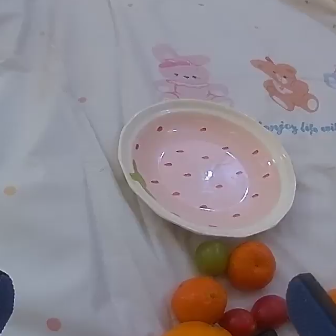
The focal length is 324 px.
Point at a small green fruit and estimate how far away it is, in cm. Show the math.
Position in the image: (211, 258)
Opposite edges: (194, 253), (228, 261)
Apparent size = sqrt((228 - 194)**2 + (261 - 253)**2) = 35 px
Physical size ~ 3.1 cm
Depth = focal length * physical size / apparent size = 324 * 3.1 / 35 = 28.7 cm
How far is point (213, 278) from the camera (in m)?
0.274
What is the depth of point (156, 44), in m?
0.504
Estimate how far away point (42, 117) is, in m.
0.348
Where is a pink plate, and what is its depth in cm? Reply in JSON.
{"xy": [278, 213], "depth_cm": 30.6}
